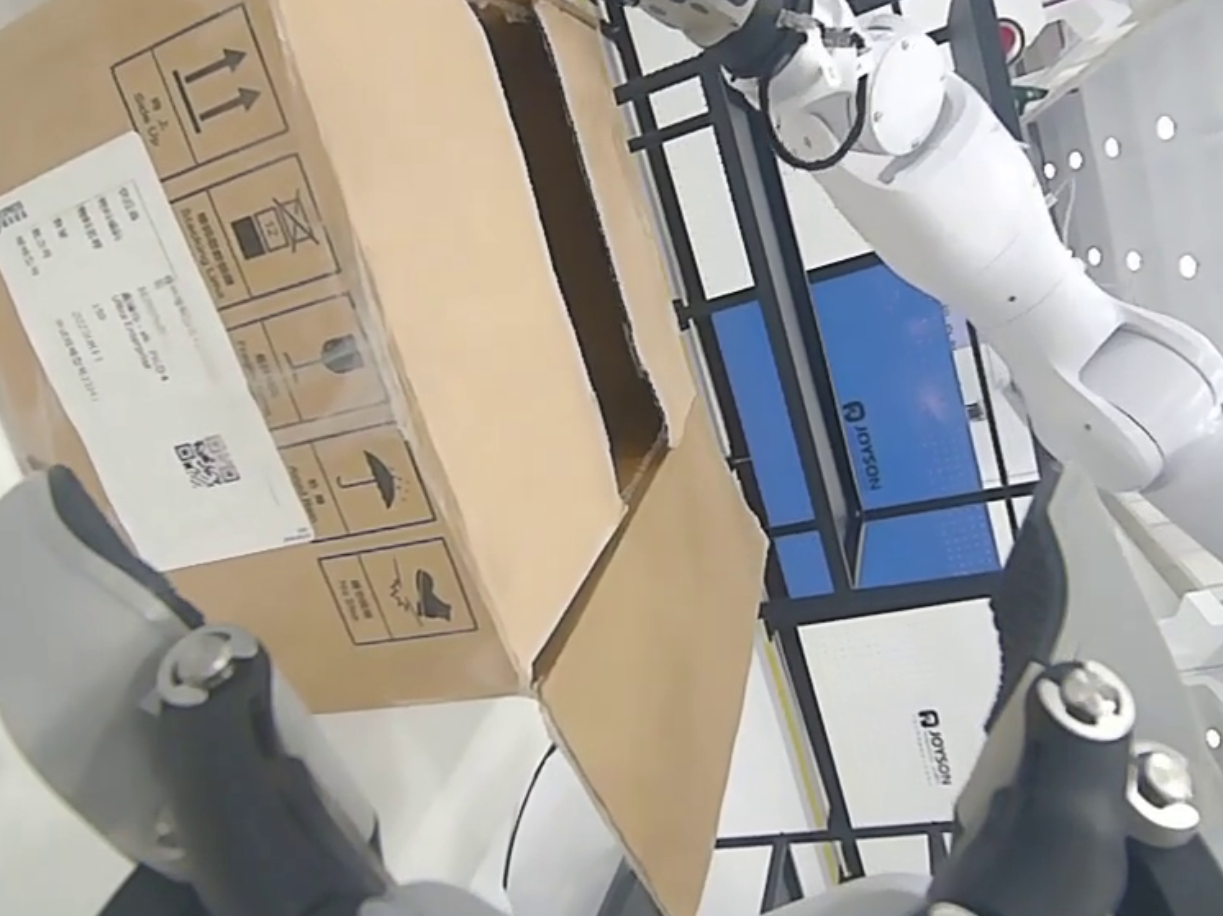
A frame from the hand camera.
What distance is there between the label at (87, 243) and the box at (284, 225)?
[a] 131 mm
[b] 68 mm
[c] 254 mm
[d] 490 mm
[b]

